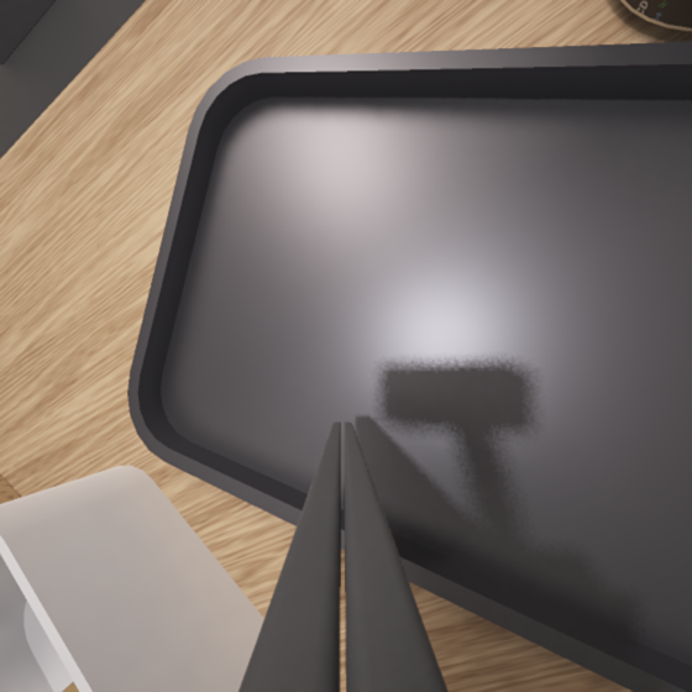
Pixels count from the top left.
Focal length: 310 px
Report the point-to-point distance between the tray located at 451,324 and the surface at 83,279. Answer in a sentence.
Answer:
They're about 21.7 cm apart.
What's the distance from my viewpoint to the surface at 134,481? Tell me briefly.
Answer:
Maybe 15.8 cm.
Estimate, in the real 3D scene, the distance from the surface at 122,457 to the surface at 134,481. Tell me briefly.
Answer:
Just about 2.2 cm.
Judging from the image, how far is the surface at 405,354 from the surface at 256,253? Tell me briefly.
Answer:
Around 8.7 cm.
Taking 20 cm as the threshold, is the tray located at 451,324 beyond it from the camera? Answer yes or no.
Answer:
No
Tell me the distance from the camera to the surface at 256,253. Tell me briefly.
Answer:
Maybe 14.9 cm.
